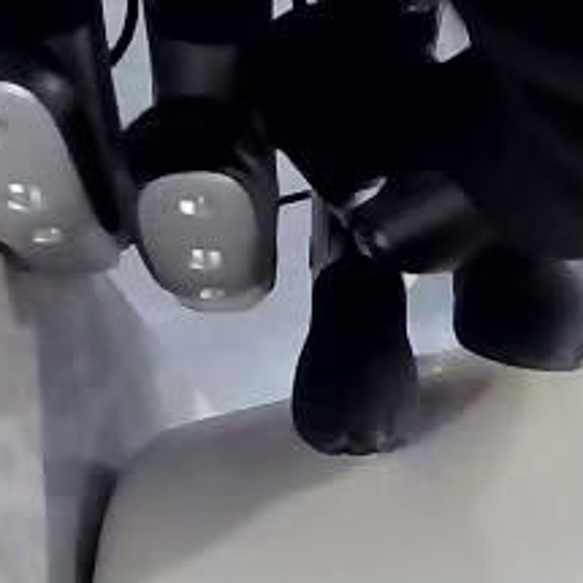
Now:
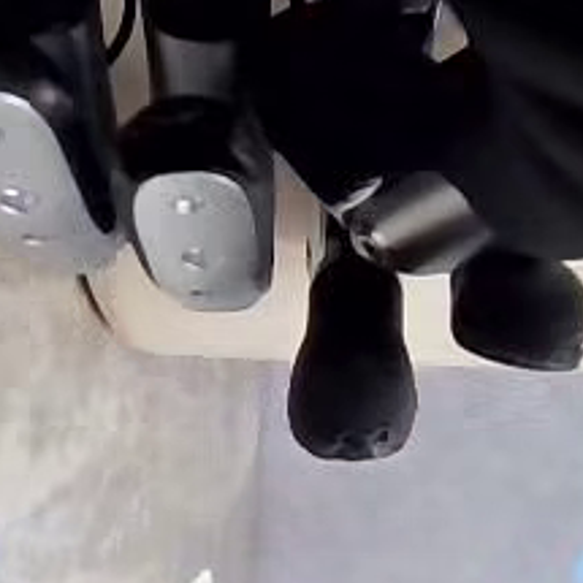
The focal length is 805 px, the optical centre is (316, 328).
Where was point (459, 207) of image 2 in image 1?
on the gripper
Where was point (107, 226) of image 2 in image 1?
on the gripper
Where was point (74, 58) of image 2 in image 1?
on the gripper
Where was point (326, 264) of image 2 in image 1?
on the gripper
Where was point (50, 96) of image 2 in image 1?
on the gripper
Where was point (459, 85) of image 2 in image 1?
on the gripper
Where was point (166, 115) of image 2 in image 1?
on the gripper
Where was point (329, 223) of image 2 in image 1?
on the gripper
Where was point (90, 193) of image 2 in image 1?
on the gripper
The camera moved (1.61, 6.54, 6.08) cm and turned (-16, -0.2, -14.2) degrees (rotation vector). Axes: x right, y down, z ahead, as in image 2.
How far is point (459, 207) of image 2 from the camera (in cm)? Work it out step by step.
In image 1: it moves with the camera, so can't triangulate
Estimated depth ≈ 8.5 cm
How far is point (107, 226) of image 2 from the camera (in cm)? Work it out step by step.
In image 1: it moves with the camera, so can't triangulate
Estimated depth ≈ 10.6 cm
